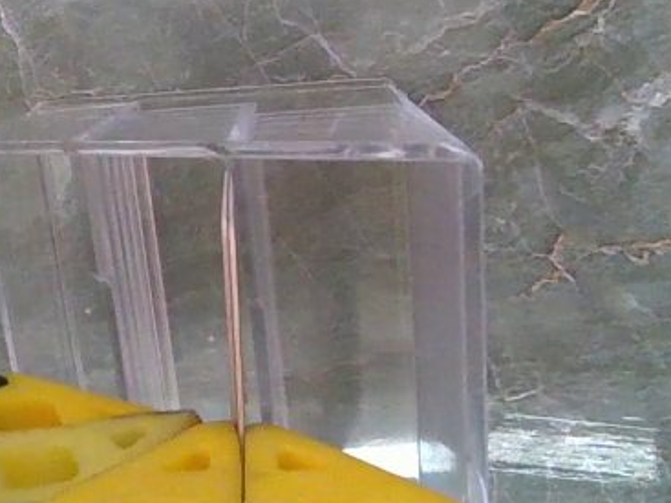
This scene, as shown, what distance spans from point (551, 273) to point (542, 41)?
0.153ft

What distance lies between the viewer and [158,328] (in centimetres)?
18.4

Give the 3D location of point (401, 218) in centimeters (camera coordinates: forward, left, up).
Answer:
(15.6, -1.4, 0.7)

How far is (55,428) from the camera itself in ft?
0.346

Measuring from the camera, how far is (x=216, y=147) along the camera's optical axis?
6.21 inches

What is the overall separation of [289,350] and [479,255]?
0.051 metres

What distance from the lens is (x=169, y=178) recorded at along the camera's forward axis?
0.169m

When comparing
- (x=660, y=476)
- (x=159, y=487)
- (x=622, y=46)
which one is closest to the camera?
(x=159, y=487)

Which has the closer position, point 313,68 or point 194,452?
point 194,452

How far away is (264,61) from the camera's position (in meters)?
0.154

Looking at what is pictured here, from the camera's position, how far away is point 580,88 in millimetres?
139

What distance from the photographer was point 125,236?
17.8 cm

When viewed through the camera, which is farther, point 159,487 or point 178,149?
point 178,149

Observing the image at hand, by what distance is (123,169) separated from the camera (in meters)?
0.171

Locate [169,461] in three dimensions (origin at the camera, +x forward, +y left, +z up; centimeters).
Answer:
(8.0, 1.9, -2.3)

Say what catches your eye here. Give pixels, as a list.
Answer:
- clear slotted rack (359, 242)

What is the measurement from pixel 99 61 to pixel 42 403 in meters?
0.088

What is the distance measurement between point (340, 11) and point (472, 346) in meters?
0.077
